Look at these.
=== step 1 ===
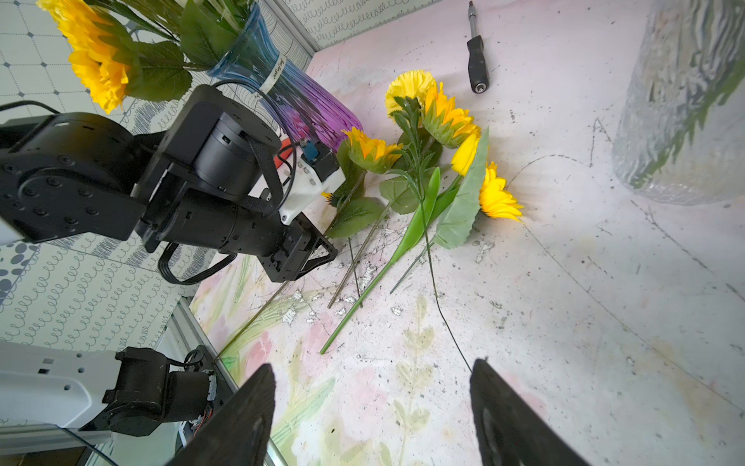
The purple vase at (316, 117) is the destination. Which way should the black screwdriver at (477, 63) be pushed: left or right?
Left

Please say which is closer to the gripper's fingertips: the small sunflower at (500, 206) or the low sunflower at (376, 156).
The small sunflower

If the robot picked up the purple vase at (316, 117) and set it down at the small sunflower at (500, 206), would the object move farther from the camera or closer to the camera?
Closer

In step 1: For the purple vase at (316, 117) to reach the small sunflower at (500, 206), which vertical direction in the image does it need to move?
Down

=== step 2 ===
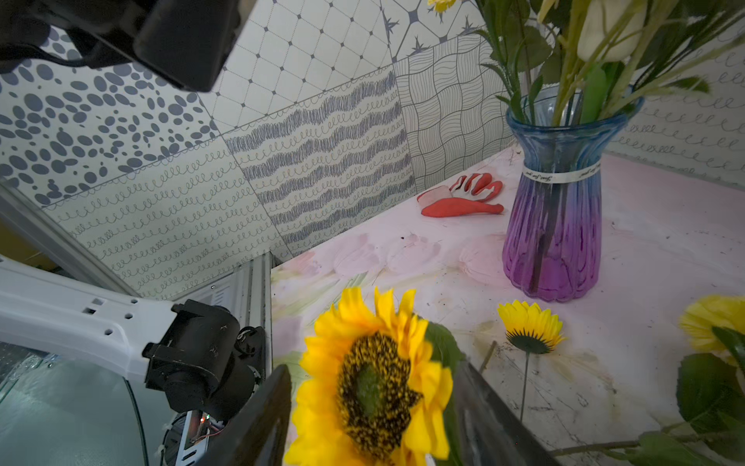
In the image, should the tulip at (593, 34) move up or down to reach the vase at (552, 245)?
Down

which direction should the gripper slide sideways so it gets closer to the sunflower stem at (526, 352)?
Right

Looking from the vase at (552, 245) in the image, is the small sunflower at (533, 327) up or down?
Down

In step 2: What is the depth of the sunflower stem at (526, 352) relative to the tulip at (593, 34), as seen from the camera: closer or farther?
Farther

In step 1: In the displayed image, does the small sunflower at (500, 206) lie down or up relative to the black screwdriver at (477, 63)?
Down

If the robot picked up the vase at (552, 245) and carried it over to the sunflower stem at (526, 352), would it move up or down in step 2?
Down

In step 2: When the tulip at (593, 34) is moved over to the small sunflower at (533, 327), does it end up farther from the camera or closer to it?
Farther

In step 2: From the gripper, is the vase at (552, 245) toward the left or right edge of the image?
Right

